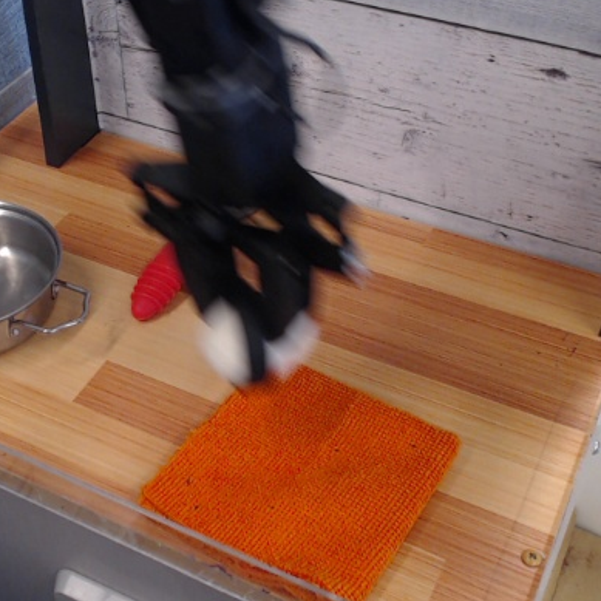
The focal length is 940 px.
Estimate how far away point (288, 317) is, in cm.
38.0
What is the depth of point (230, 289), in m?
0.417
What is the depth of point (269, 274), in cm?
36.6
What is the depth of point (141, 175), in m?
0.388
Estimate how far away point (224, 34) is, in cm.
31.8
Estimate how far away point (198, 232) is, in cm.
38.6
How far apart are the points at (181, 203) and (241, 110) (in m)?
0.059
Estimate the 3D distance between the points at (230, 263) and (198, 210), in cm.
3.3
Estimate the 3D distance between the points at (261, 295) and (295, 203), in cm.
4.5
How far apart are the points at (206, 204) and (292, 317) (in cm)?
6.4
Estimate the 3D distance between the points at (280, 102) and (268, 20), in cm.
3.6
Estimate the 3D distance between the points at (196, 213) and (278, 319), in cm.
5.6
